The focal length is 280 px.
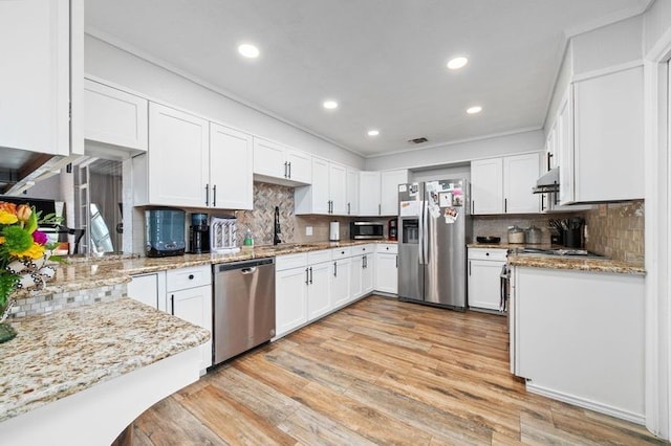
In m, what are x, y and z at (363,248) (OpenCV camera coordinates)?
(0.43, 0.40, 4.25)

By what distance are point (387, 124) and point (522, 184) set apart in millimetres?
2027

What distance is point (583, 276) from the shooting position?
5.89 ft

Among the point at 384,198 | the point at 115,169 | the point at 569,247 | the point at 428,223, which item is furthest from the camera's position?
the point at 384,198

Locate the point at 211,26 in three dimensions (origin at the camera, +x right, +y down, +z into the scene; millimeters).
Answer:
(-836, -1323, 1859)

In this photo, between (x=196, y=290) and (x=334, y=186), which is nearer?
(x=196, y=290)

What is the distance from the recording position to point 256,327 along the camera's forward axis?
2516 mm

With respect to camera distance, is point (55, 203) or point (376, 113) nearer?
point (55, 203)

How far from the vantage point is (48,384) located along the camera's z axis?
0.58 meters

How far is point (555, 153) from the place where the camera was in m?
2.51

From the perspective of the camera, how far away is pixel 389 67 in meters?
2.35

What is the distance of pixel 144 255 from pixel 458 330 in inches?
126

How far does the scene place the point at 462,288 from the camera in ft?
12.1

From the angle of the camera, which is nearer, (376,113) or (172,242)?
(172,242)

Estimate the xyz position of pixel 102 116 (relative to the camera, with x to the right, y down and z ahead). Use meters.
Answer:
(-1.61, -0.73, 1.91)

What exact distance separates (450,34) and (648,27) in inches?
43.3

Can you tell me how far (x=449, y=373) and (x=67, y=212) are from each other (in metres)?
3.20

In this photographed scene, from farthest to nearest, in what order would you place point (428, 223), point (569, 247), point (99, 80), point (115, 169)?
point (428, 223) → point (569, 247) → point (115, 169) → point (99, 80)

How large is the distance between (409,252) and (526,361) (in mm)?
2229

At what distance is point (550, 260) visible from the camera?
200 centimetres

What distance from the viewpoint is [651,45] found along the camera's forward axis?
159cm

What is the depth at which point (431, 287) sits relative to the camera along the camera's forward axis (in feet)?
12.8

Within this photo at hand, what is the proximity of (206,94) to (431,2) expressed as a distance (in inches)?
80.9
